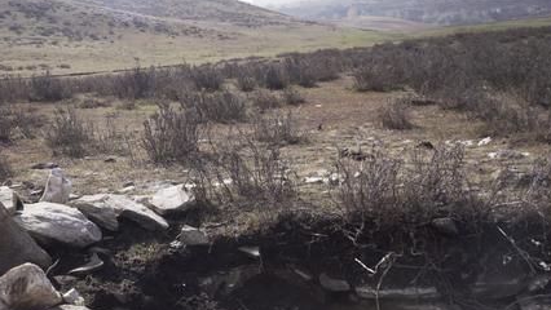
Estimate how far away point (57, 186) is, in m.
4.719
